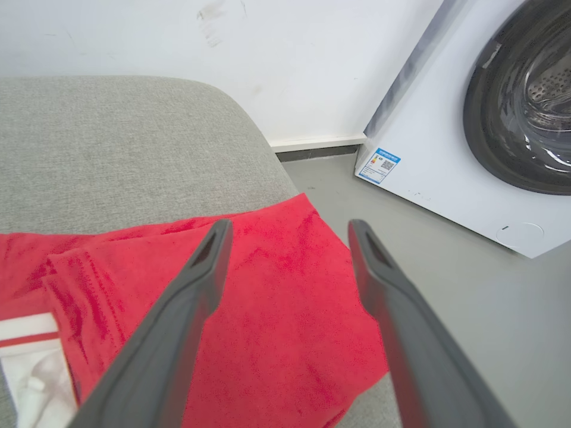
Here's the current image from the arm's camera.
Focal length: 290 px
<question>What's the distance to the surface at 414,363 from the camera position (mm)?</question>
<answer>61</answer>
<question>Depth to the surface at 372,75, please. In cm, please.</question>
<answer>68.4</answer>
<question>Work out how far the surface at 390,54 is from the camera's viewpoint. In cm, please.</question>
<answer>65.5</answer>
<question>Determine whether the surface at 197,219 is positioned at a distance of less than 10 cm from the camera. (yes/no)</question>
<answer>no</answer>
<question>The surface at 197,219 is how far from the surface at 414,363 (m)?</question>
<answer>0.190</answer>
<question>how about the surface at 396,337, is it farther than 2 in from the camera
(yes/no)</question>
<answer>yes</answer>
